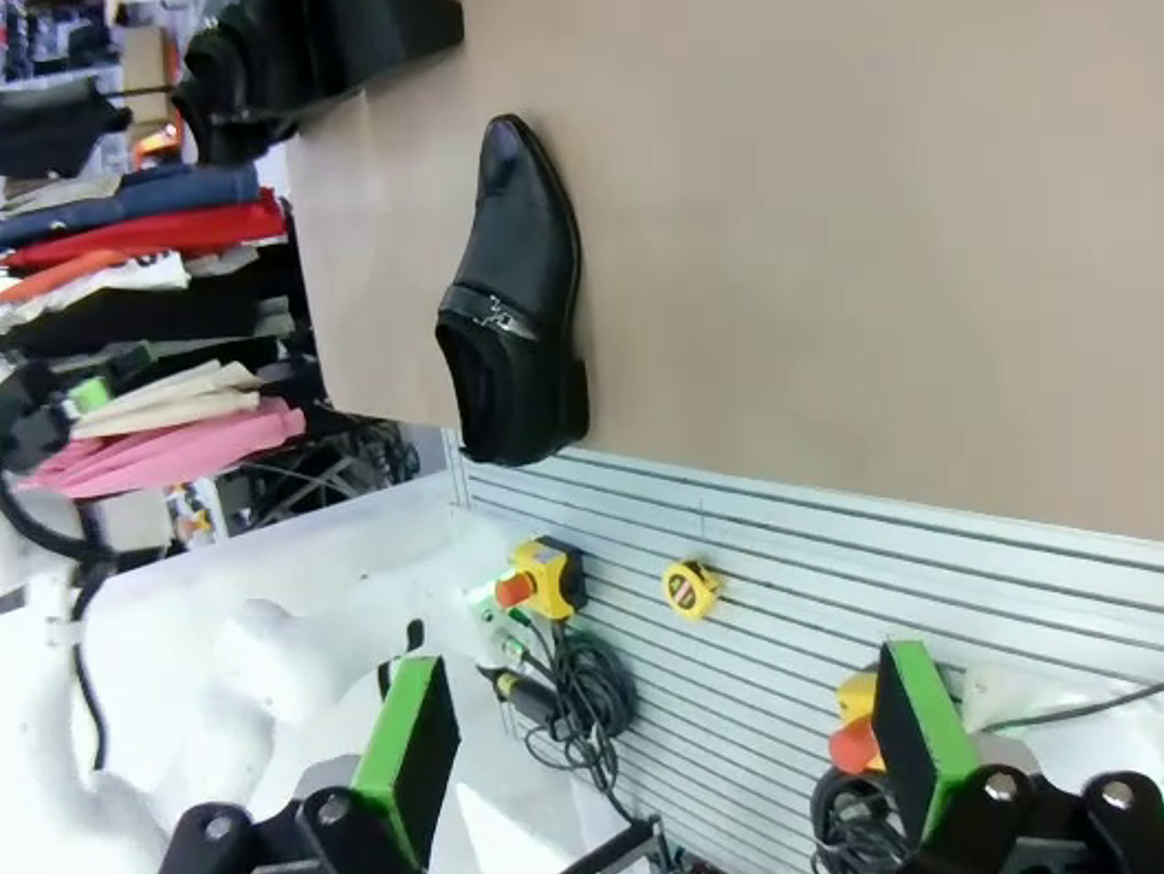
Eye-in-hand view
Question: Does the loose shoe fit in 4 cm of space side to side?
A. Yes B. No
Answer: B

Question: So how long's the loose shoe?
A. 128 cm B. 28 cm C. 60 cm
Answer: B

